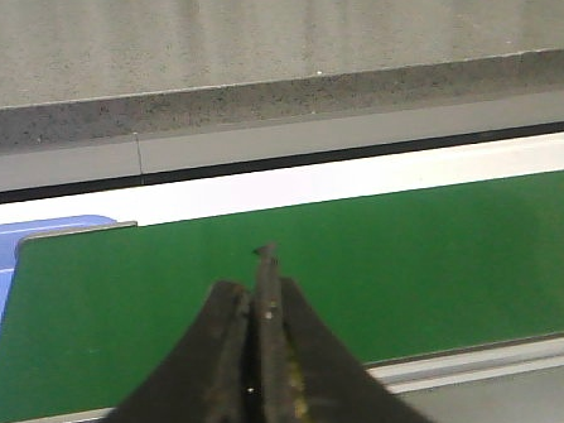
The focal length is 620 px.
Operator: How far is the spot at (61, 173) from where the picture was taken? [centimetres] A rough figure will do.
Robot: 57 cm
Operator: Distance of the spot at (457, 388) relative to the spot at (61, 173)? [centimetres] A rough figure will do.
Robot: 40 cm
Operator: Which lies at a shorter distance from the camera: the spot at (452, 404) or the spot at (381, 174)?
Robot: the spot at (452, 404)
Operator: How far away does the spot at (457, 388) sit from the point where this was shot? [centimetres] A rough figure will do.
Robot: 33 cm
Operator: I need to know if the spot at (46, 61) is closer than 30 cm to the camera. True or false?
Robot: false
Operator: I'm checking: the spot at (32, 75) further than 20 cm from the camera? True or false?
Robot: true
